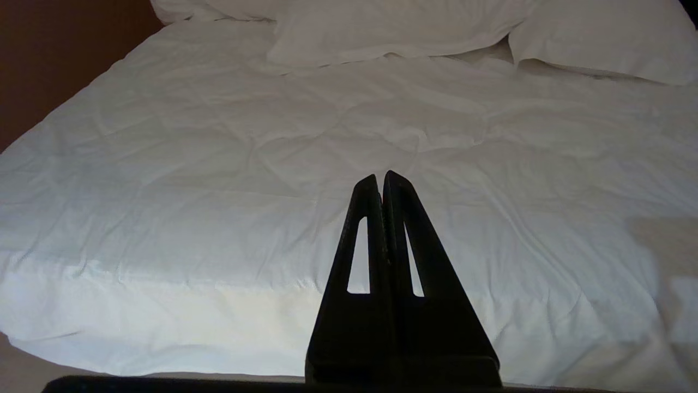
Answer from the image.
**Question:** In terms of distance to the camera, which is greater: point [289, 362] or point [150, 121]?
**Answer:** point [150, 121]

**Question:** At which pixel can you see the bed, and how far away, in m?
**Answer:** [190, 191], 0.582 metres

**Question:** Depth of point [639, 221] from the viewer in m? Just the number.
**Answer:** 0.509

